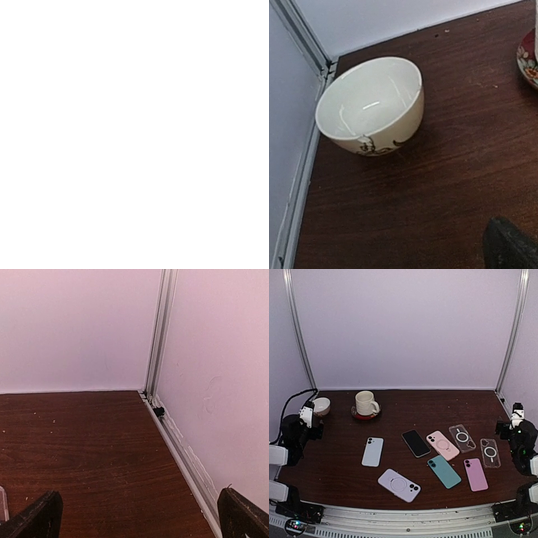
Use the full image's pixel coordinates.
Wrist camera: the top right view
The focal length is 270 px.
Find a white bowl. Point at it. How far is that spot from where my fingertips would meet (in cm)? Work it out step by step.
Where the fingertips would meet: at (375, 236), depth ≈ 9.3 cm
White bowl: at (370, 106), depth ≈ 32.0 cm
Forward = object depth - fingertip depth = 32.0 - 9.3 = 22.7 cm
Right of the fingertips ≈ -0.4 cm
Down from the fingertips ≈ -4.2 cm
Total distance = √(forward² + right² + down²) = √(22.7² + (-0.4)² + (-4.2)²) = 23.1 cm
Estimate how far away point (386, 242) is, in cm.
21.7
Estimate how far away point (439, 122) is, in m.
0.294
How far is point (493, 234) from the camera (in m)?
0.087
